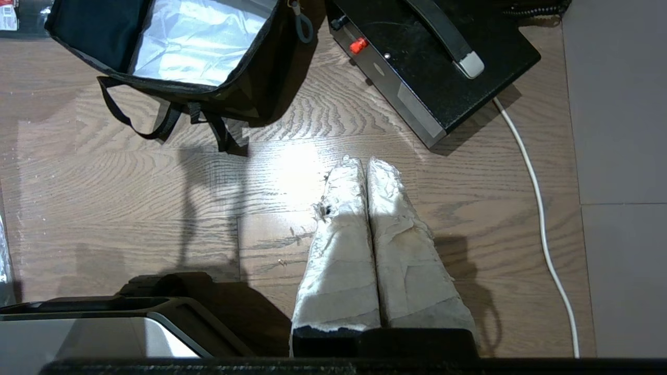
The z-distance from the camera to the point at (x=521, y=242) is 586 mm.
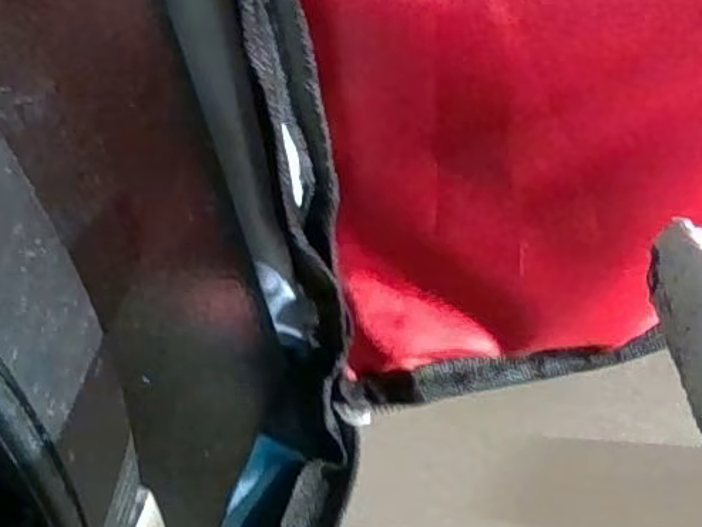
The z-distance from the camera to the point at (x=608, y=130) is 211 mm.
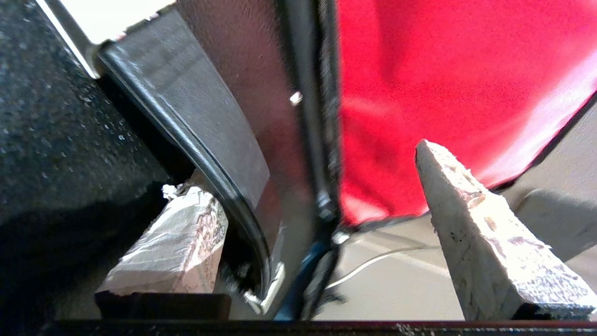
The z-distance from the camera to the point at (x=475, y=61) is 187 mm.
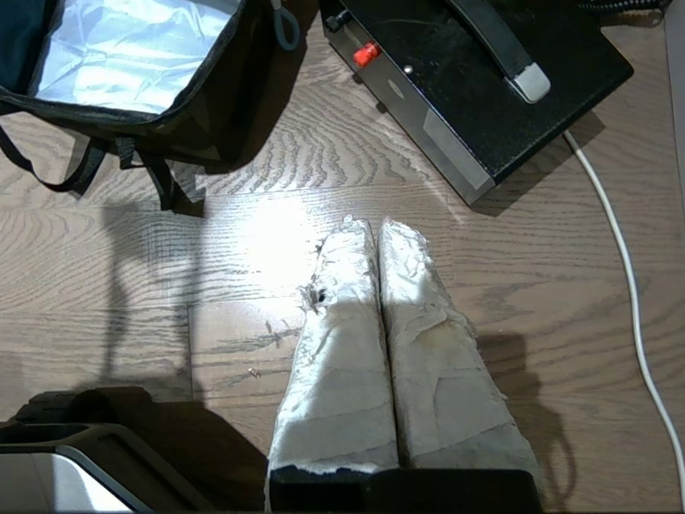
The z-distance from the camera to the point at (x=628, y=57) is 616 mm.
